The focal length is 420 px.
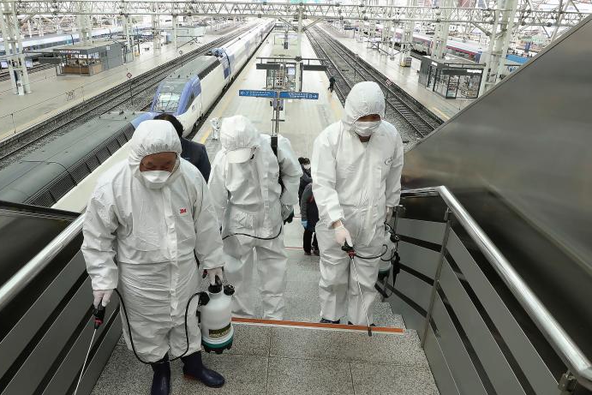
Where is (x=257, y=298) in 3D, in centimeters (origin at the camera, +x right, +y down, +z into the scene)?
(-40, 102, 429)

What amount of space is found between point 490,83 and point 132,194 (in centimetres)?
1697

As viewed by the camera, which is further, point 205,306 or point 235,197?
point 235,197

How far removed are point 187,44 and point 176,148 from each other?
36.1 meters

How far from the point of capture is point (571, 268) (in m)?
1.70

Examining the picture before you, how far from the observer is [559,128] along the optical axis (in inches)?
74.5

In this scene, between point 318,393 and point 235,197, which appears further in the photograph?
point 235,197

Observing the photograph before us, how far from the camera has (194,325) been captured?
2476 millimetres

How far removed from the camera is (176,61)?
89.4 ft

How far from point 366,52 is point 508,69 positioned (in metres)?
18.5

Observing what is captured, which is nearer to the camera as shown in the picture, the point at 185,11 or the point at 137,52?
the point at 185,11

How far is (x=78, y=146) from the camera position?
7.39m

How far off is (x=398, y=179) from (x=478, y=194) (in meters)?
0.63

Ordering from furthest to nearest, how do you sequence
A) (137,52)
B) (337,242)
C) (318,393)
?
(137,52) > (337,242) > (318,393)

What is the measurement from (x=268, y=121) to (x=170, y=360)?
12.9 m

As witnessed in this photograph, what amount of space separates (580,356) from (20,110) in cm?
1674

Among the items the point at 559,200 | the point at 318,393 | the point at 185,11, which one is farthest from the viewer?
the point at 185,11

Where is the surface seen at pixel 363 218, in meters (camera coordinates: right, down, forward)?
(0.47, 0.14, 3.05)

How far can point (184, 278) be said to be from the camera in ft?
7.58

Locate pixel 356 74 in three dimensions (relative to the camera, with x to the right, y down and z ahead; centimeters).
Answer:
(351, -727, 2523)

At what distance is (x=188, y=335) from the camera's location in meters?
2.43

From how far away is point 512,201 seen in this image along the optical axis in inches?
86.5

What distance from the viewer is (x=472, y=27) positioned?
131 ft
